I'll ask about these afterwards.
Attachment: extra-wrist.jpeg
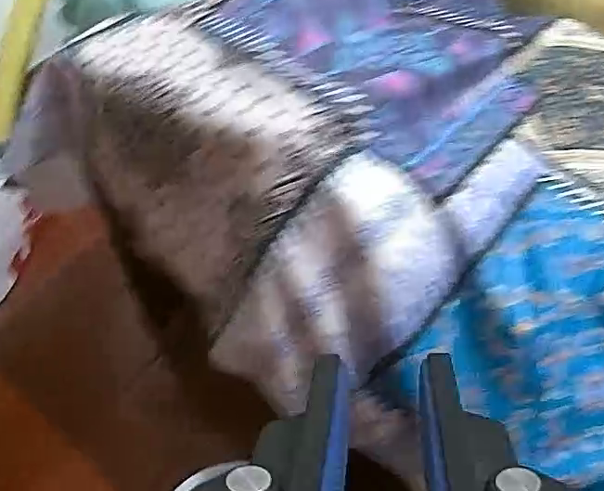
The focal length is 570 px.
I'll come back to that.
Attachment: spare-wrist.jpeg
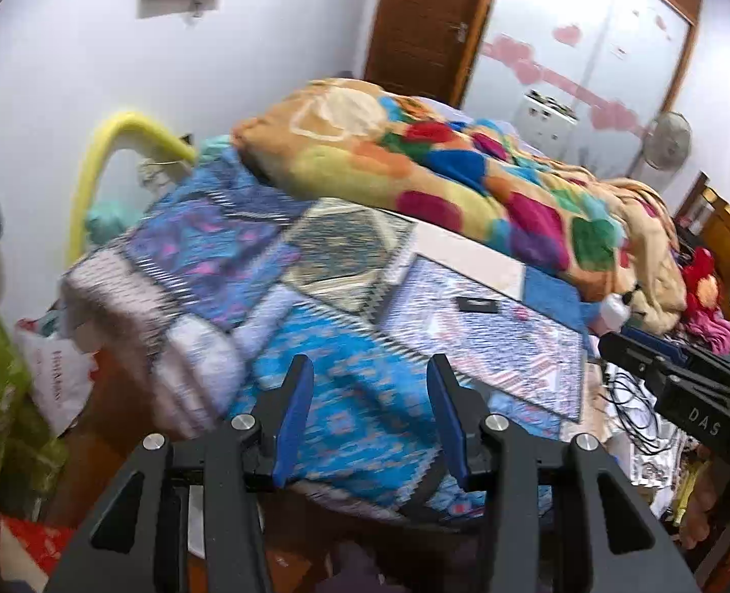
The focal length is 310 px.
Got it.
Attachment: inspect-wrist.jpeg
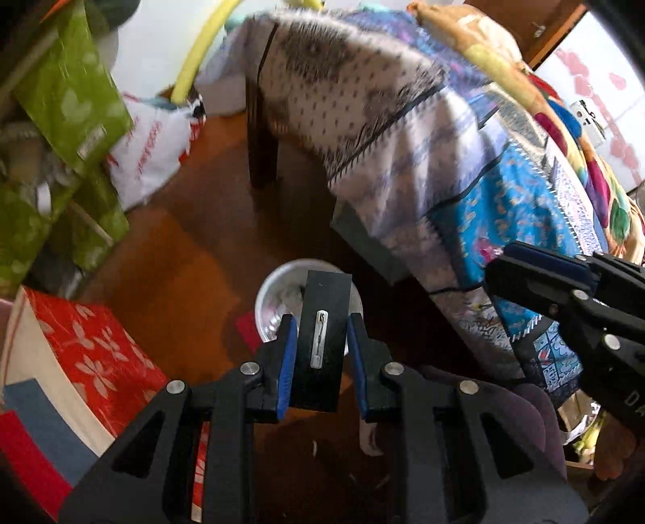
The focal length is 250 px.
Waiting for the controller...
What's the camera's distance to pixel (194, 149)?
~656mm
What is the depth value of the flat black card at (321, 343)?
~115mm
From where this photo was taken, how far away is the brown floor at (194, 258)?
~576mm
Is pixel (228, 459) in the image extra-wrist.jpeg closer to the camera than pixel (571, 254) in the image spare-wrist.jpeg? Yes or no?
no
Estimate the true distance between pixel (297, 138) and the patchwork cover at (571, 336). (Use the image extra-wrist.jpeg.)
~223mm
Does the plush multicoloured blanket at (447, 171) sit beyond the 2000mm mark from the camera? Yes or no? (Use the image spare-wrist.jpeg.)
no
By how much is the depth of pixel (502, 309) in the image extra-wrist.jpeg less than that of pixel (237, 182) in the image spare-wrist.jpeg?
271mm
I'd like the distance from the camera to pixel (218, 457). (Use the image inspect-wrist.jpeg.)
~41mm
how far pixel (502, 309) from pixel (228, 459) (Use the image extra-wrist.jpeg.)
~515mm
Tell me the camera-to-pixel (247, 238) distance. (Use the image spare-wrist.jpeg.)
~434mm
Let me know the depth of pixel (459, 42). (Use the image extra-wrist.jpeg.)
~454mm
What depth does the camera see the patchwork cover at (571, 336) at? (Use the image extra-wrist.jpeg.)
~345mm
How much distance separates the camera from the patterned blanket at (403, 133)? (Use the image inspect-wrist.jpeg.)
~223mm
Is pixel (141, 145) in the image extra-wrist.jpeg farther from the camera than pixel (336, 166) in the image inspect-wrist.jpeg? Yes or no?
yes
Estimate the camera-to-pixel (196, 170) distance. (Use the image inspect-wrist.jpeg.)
~641mm
